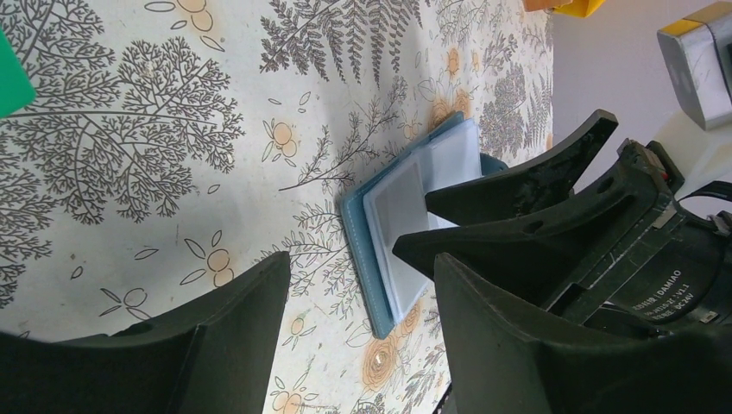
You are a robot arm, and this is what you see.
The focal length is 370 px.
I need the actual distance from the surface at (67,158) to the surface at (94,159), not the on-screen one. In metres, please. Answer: ~0.006 metres
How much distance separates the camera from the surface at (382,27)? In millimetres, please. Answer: Approximately 215 millimetres.
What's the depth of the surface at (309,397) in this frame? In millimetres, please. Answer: Estimated at 196 millimetres.
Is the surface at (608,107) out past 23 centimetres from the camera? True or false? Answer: true
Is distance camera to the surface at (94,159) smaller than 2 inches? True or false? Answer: false
